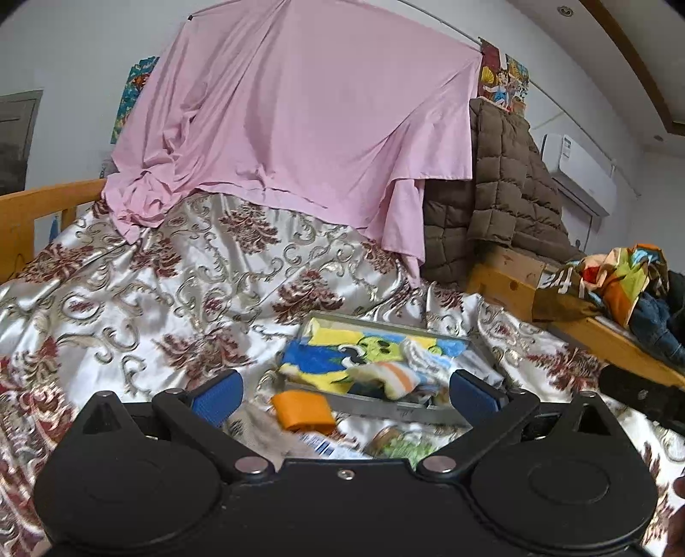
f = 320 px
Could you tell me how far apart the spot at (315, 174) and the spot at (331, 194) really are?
3.7 inches

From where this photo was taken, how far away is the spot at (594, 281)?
22.3 inches

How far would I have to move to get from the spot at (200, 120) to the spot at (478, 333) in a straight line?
43.0 inches

